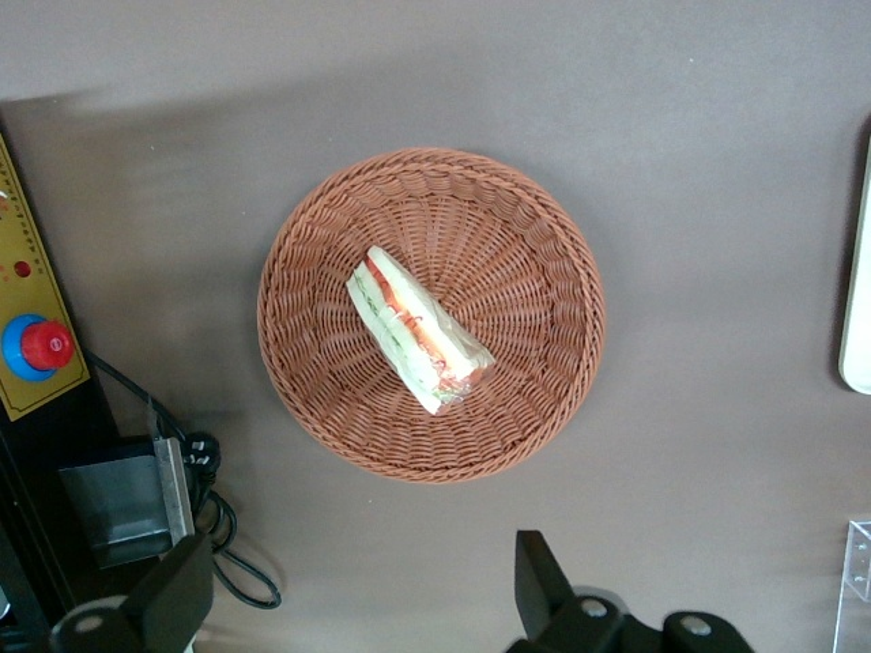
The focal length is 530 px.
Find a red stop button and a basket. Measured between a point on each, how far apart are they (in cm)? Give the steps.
Red stop button: at (45, 344), depth: about 44.5 cm
Basket: at (545, 393), depth: about 47.5 cm
Difference in the image plane: about 43.1 cm
Depth difference = 47.5 - 44.5 = 3.0 cm
Straight-line distance = sqrt(difference in the image plane^2 + depth difference^2) = sqrt(43.1^2 + 3.0^2) = 43.2 cm
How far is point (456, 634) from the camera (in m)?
0.603
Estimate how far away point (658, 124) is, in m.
0.438
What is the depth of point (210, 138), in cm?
45.7
